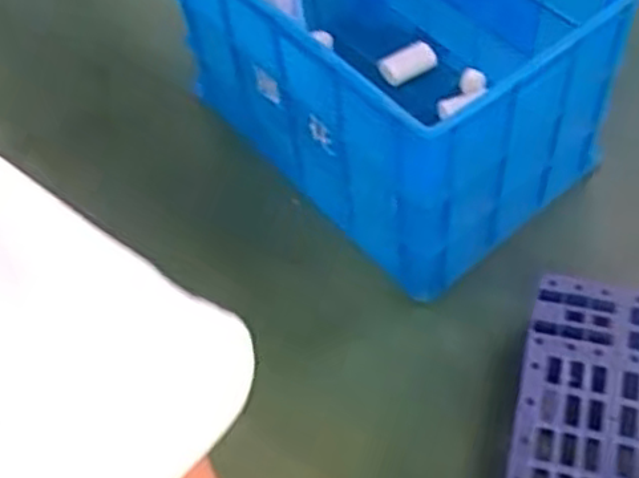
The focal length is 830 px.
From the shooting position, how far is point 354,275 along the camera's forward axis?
1.610 meters

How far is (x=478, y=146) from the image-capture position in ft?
3.987

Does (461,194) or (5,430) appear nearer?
(5,430)

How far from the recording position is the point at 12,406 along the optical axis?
0.251 meters

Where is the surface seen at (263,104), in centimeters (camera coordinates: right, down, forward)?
(-10.7, -26.3, 163.5)

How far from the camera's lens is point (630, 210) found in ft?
5.618

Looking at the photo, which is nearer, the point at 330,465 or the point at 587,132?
the point at 330,465

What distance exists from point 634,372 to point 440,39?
0.879m

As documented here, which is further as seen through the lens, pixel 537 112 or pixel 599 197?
pixel 599 197

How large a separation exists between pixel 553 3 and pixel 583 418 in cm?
77.1

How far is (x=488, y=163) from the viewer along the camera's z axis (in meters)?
1.319

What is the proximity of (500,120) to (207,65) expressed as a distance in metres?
0.732

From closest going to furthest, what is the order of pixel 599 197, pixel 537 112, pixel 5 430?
pixel 5 430
pixel 537 112
pixel 599 197

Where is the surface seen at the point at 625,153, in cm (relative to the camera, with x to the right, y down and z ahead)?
(66.6, -18.5, 173.8)

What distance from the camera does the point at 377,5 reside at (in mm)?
1863

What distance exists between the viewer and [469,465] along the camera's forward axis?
1.358 meters

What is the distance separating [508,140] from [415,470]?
1.850 ft

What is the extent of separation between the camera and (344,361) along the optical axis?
59.79 inches

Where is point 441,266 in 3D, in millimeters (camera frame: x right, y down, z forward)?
(225, 51, 1527)

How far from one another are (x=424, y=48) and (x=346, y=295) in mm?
602

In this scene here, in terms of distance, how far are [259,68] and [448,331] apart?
1.958 feet

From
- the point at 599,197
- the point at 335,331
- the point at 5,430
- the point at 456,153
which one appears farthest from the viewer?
the point at 599,197

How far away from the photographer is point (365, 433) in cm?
144.1
